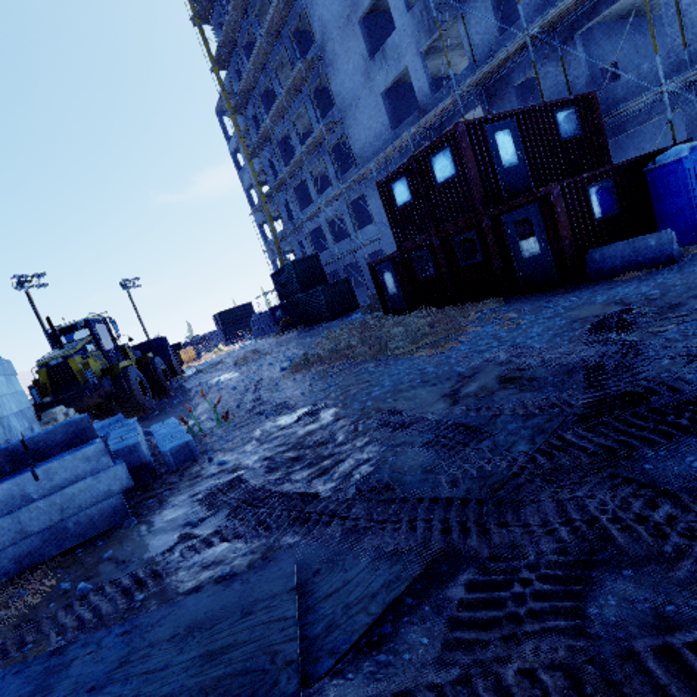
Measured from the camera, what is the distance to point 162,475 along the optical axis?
8134 mm

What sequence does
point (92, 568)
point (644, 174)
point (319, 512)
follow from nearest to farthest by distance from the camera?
point (319, 512)
point (92, 568)
point (644, 174)

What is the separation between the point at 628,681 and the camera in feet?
6.51

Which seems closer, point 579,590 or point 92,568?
point 579,590

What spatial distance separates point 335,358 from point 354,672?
39.3ft

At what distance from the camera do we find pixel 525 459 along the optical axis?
4.27 metres

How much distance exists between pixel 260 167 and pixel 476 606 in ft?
164

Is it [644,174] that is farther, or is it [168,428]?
[644,174]

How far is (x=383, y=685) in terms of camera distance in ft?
7.67

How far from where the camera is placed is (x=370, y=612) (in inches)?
117

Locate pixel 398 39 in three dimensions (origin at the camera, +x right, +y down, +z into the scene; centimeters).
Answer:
(262, -1608, 2592)

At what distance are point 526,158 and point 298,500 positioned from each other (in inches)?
544

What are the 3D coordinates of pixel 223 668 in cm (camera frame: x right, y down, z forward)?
(-79, 202, 282)

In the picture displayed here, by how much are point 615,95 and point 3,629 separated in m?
22.0

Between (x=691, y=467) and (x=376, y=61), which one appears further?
(x=376, y=61)

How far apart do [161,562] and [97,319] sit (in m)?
16.3

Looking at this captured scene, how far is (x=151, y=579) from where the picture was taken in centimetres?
441

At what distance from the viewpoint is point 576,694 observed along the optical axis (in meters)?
2.00

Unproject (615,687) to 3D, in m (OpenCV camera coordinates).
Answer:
(1.17, 1.49, 1.98)

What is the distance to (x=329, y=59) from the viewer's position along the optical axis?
3176 cm

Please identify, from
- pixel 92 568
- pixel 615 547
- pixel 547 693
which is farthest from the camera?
pixel 92 568

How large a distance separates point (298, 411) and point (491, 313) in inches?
253

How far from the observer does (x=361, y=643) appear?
286 cm
